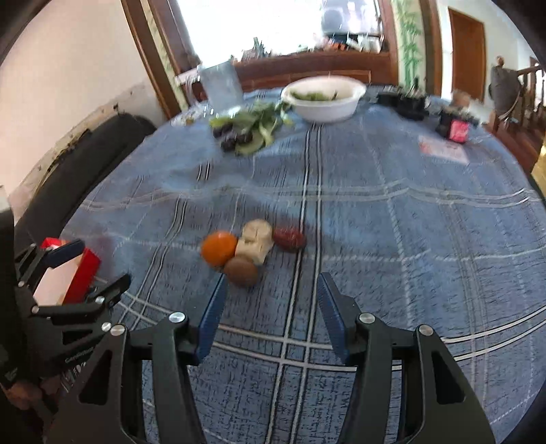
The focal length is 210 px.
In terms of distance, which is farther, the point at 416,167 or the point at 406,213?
the point at 416,167

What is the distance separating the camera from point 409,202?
17.5 cm

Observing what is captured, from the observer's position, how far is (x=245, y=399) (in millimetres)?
102

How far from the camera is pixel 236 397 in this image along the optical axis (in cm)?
10.4

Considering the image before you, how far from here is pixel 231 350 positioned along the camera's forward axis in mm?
128

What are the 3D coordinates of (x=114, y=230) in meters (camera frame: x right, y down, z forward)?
(-0.237, 0.006, 0.253)

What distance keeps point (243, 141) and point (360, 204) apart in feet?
0.684

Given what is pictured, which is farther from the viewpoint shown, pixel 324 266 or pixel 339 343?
pixel 324 266

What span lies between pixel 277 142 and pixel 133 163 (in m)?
0.365

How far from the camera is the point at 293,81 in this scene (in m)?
0.838

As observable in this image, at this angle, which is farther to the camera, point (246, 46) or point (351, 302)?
point (246, 46)

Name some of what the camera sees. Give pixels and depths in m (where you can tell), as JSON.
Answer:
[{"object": "red box", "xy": [81, 273]}, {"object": "dark red fruit", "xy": [289, 239], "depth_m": 0.170}, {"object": "brown kiwi", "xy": [240, 271], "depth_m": 0.152}]

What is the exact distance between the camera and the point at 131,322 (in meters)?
0.150

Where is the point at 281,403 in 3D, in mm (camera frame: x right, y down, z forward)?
(7, 111, 97)

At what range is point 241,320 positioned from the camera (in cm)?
14.3

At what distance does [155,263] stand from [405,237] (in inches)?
9.51

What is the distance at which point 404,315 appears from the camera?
0.376 feet

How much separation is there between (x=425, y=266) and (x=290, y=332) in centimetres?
11.6
